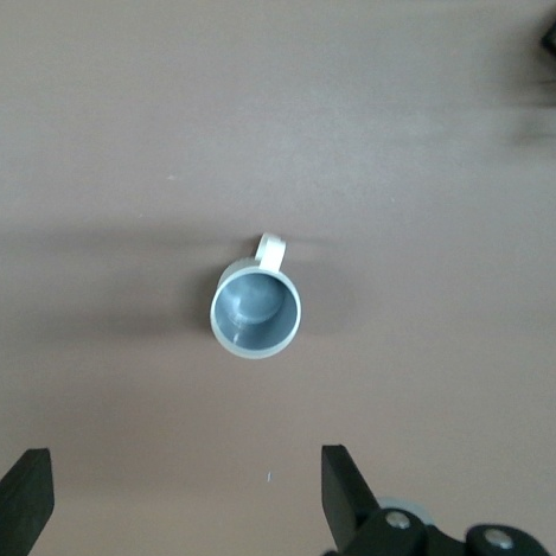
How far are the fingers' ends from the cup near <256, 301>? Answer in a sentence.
The distance from the fingertips to the cup near <256, 301> is 345 mm.
